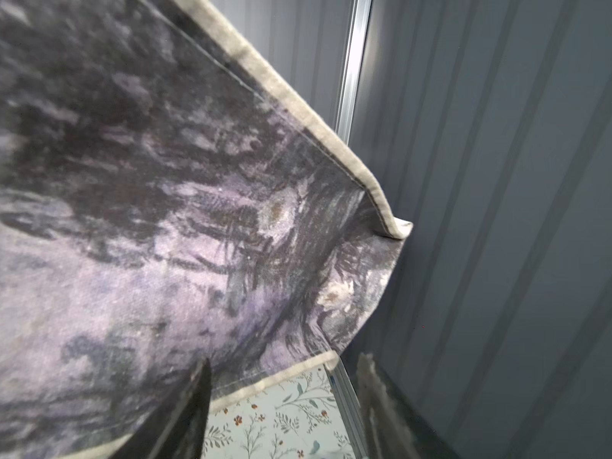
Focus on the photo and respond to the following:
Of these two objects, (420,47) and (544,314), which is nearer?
(544,314)

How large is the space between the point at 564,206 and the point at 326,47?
22.04 inches

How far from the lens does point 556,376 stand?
25.9cm

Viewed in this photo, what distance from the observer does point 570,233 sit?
0.815 feet

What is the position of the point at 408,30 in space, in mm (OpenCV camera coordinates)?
(176, -321, 453)

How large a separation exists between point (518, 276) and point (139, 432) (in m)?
0.348

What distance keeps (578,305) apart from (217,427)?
555 millimetres

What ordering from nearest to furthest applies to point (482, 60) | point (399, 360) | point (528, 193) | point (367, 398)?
1. point (367, 398)
2. point (528, 193)
3. point (482, 60)
4. point (399, 360)

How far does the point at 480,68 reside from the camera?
327 millimetres

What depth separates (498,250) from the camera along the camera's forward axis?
1.014 ft

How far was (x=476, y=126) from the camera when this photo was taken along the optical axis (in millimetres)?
333

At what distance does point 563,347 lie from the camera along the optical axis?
25.3 cm

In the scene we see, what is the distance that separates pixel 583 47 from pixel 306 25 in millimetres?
510

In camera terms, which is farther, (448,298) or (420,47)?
(420,47)

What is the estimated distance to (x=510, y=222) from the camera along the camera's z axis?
0.972 feet

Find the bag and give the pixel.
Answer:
[131, 199]

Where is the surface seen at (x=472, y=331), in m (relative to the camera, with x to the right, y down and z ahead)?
(0.209, 0.120, 0.342)

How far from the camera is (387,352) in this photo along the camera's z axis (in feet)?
1.702
